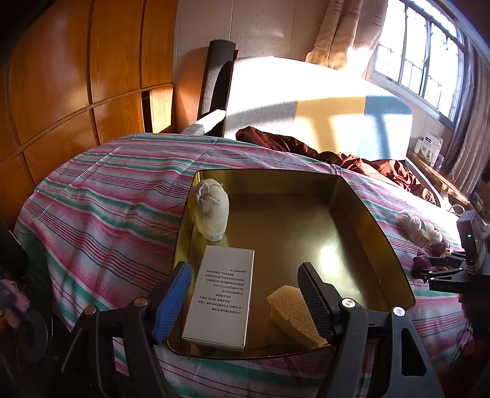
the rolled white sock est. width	45mm
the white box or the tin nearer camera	The white box
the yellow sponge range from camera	134mm
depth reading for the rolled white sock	229mm
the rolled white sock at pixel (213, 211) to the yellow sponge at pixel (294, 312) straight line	148mm
